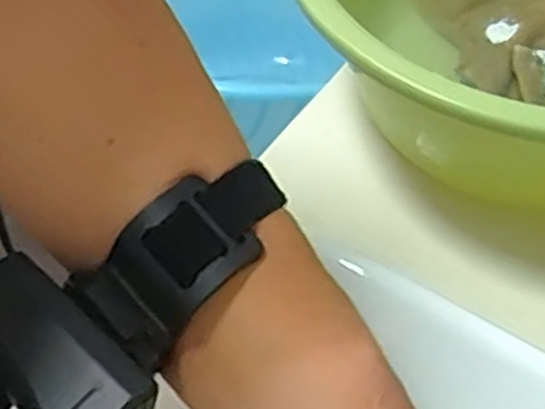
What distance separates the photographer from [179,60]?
0.278m

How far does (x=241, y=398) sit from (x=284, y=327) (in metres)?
0.026

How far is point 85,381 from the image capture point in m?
0.242

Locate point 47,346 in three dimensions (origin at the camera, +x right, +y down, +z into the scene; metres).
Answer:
(-0.068, 0.043, 0.248)

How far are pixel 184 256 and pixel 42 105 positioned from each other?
68 millimetres

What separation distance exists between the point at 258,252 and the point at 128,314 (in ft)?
0.152

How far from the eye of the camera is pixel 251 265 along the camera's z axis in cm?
25.2

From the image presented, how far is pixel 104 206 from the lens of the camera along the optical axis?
10.14 inches

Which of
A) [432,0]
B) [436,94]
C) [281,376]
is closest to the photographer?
[281,376]

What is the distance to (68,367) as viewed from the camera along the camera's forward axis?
0.802 ft

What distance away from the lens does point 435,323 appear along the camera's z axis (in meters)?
0.385

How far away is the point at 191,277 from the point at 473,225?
0.949ft

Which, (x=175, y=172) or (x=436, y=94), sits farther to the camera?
(x=436, y=94)

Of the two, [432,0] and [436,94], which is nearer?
[436,94]

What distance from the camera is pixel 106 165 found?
25.4 cm

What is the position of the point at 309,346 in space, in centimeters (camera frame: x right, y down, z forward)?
(1.2, 4.5, 24.8)

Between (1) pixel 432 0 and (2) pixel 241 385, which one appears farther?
(1) pixel 432 0

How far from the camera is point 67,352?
24.8 centimetres

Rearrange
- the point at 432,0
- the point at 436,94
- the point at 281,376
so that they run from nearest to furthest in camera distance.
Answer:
the point at 281,376, the point at 436,94, the point at 432,0

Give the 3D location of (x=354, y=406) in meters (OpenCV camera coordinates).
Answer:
(0.026, 0.062, 0.241)

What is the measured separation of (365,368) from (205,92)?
4.44 inches

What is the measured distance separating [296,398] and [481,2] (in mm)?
393

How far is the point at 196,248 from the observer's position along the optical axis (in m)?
0.247
